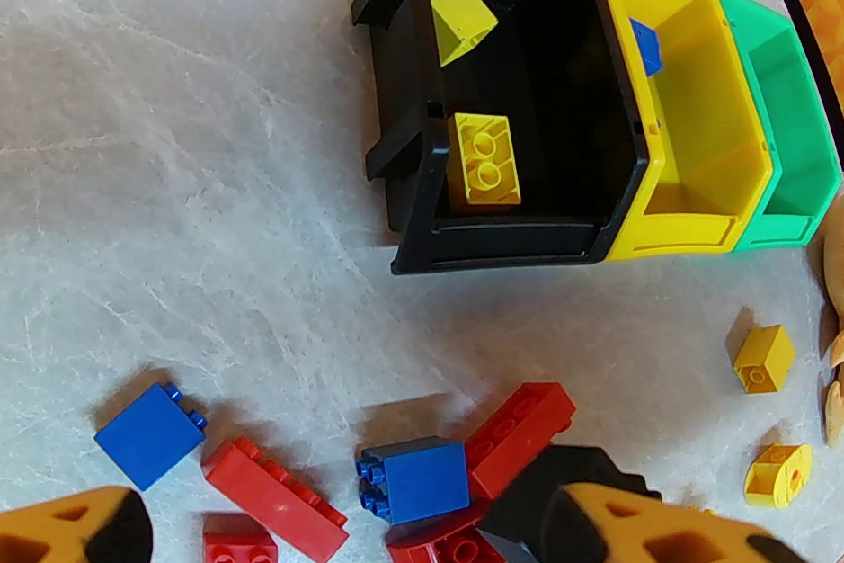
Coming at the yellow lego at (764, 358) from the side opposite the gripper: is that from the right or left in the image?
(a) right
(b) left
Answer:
a
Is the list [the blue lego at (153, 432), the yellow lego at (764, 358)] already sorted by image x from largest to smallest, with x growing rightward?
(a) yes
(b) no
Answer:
b
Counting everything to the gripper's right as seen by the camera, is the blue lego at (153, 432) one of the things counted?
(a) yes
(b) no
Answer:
b
